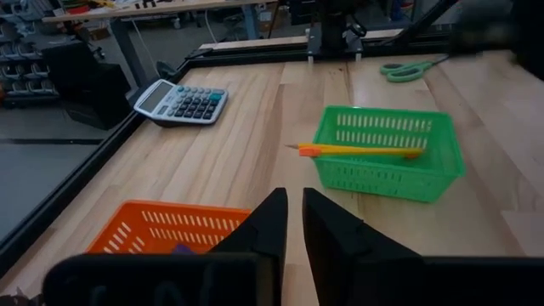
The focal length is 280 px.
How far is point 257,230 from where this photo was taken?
6.9 cm

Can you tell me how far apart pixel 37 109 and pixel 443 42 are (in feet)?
11.419

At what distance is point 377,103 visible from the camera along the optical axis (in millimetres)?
473

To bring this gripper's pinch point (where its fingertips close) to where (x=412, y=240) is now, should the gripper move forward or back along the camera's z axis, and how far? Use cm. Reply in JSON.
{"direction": "forward", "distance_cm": 16.3}

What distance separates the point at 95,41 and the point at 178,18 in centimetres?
113.1

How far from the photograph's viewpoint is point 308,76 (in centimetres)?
58.6

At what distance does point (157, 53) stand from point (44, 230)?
3275mm

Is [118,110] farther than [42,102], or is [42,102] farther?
[42,102]

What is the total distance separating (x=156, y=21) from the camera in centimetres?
402.0

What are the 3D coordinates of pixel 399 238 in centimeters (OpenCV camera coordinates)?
(12.7, 8.4, 27.6)

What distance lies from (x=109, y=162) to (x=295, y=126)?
0.304 meters

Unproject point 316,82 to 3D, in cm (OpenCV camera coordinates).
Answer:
(8.8, -15.0, 56.4)

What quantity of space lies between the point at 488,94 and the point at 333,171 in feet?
1.148

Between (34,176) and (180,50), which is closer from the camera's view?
(34,176)

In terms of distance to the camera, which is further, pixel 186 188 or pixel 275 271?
pixel 186 188

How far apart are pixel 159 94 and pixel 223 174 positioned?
0.250m

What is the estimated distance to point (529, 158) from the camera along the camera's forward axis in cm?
33.5

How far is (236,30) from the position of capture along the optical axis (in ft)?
11.027

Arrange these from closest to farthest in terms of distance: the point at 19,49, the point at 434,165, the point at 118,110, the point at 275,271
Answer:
the point at 275,271 < the point at 434,165 < the point at 118,110 < the point at 19,49

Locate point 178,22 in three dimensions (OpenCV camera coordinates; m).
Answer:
(-1.384, -1.925, 3.960)

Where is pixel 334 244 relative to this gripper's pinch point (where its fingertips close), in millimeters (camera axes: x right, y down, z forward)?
(5, 3, -40)

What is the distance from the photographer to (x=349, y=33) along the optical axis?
25.62 inches

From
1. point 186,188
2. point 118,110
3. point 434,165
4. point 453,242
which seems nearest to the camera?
point 453,242

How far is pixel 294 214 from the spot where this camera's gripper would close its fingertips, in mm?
212

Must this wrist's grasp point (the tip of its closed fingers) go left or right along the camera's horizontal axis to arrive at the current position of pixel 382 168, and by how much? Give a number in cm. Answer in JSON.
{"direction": "right", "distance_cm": 9.9}

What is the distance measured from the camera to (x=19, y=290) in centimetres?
28.0

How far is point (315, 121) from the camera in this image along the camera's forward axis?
1.484 feet
